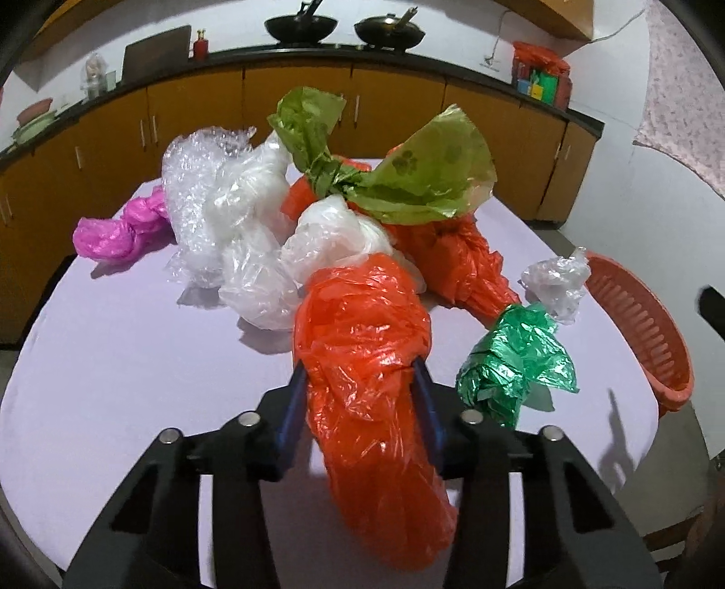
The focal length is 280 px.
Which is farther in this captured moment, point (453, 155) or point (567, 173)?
point (567, 173)

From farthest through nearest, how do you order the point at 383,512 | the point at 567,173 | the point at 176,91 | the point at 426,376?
the point at 567,173, the point at 176,91, the point at 426,376, the point at 383,512

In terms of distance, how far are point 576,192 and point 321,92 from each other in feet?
6.197

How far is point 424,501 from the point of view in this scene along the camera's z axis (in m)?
0.077

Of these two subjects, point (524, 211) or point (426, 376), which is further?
point (524, 211)

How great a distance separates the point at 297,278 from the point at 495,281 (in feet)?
0.435

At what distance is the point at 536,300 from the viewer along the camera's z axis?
0.212 m

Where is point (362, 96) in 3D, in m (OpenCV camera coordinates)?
(0.002, -0.715, 0.822)

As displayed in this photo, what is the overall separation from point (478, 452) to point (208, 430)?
126mm

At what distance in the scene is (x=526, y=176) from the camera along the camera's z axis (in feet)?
3.878

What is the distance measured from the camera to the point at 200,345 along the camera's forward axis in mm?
152

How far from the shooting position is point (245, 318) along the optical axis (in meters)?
0.134

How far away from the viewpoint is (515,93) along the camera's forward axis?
2.809 feet

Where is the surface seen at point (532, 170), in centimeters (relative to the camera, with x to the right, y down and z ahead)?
(89.8, -65.6, 116.1)

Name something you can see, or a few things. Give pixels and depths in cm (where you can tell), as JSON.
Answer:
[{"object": "orange bag", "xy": [363, 358], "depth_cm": 10.1}, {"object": "lilac table", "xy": [113, 363]}]

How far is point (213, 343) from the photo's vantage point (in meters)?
0.155

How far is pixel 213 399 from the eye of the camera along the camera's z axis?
129 mm

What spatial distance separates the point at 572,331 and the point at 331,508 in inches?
8.93
